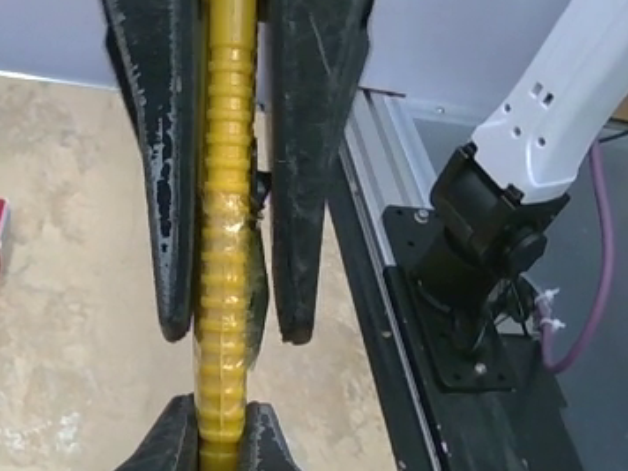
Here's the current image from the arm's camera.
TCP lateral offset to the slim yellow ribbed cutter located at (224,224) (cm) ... 0.2 to the right
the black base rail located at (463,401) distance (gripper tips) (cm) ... 42.6
